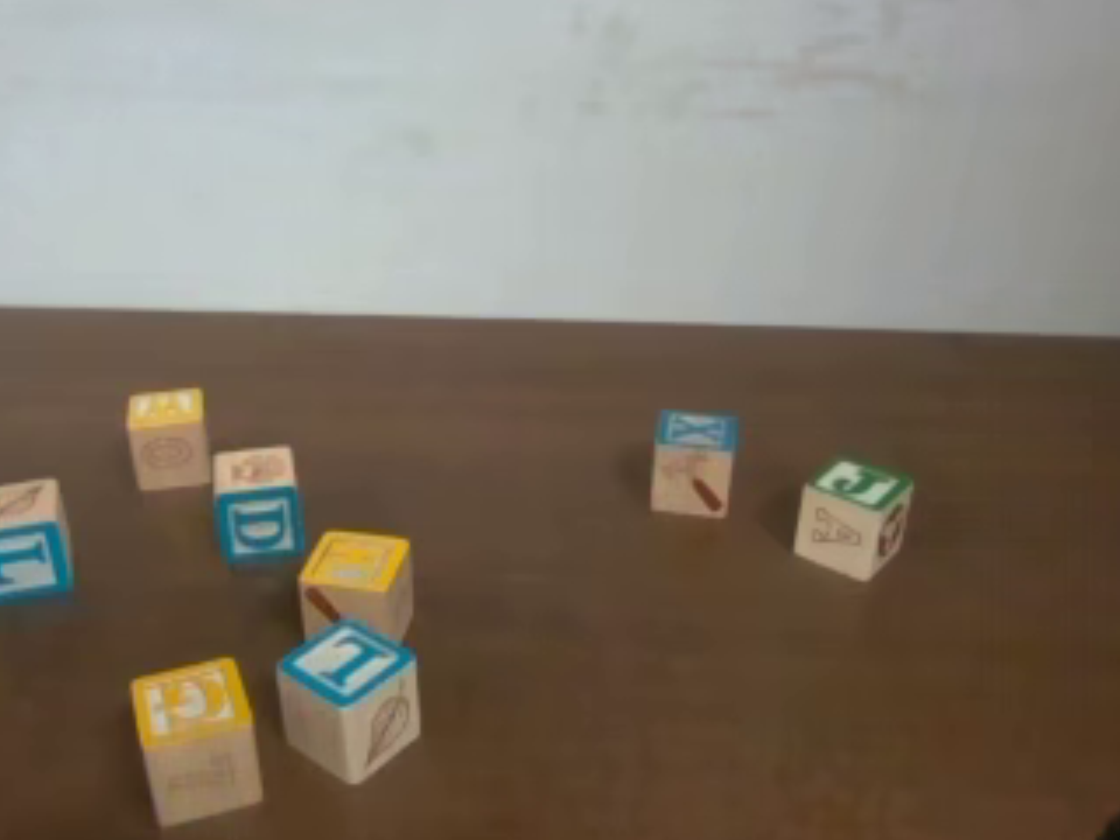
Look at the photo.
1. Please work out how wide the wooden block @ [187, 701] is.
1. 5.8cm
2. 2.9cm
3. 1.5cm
2. 2.9cm
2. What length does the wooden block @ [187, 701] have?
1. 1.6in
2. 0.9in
1. 1.6in
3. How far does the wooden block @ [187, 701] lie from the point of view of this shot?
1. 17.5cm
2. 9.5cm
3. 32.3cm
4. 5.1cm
3. 32.3cm
